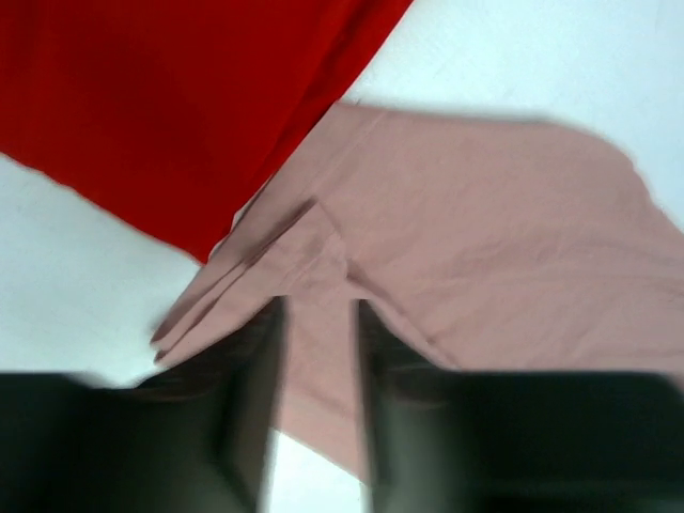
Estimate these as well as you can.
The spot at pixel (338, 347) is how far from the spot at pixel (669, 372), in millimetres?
Roughly 294 millimetres
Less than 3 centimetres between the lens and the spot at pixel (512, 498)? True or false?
False
